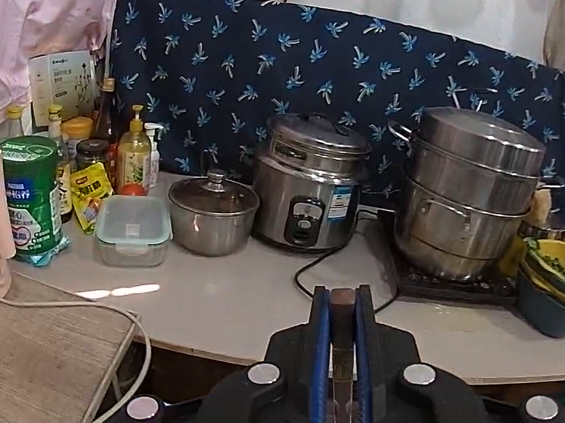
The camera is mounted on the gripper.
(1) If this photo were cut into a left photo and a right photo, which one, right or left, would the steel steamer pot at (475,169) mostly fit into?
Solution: Right.
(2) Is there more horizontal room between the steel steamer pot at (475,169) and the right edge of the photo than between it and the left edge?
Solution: No.
